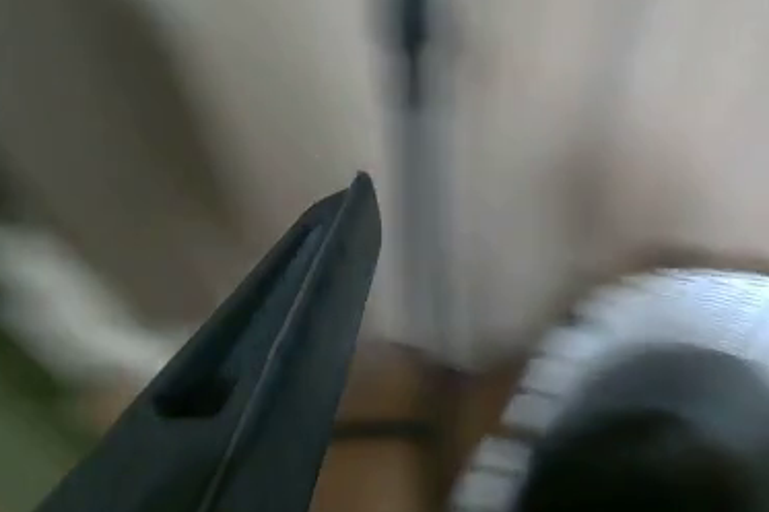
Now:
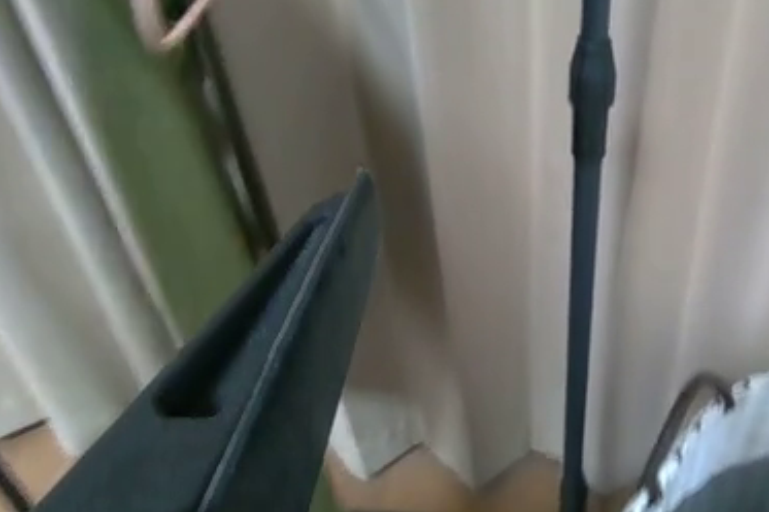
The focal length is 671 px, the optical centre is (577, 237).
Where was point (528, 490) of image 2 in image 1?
[389, 378]
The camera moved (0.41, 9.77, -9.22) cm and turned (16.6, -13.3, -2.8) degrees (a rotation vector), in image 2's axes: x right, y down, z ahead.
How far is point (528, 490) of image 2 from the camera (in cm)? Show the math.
Same point in image 1: (389, 378)
Lens distortion: small
Corrected for the turn = (389, 378) rotated by (-16.6, 13.3, 2.8) degrees = (527, 584)
Shift in y = 584 - 490 = 94 px
Pixels from centre = 584 - 237 = 347 px
Depth = (focal length * move down - pixels from centre * move ahead) / shift = (671 * 9.77 - 347 * (-9.22)) / 94 = (6555.67 - (-3199.34)) / 94 = 9755.01 / 94 = 103.8 cm
